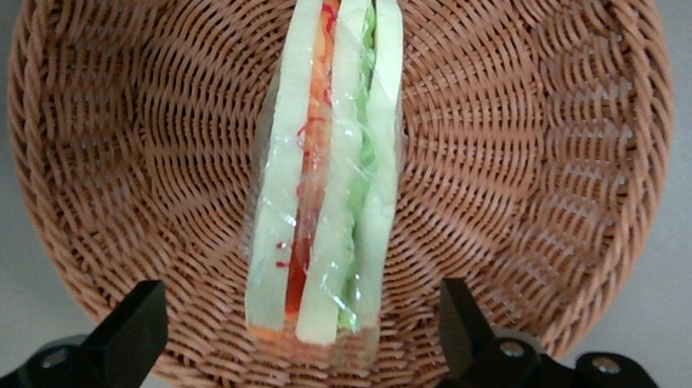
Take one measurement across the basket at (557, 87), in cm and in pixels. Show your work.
Actual size ≈ 29.1 cm
Edges: (10, 135), (670, 135)
Apparent size = 670 - 10 = 660 px
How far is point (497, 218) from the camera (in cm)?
25.0
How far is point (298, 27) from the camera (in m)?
0.200
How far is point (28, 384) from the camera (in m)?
0.098
